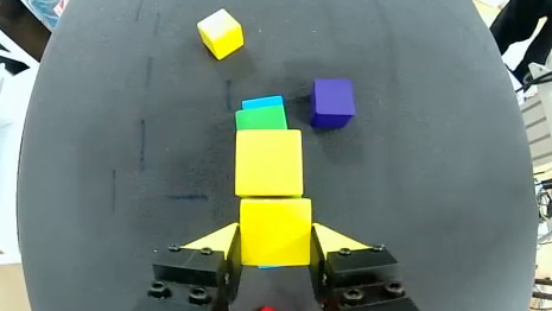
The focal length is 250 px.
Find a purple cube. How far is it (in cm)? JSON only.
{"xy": [332, 108], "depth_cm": 18.4}
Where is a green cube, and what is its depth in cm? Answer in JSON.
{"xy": [261, 118], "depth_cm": 15.1}
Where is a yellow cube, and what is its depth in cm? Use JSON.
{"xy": [276, 224], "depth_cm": 10.0}
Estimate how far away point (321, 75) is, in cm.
22.7
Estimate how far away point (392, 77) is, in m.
0.23
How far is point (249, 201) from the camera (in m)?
0.11
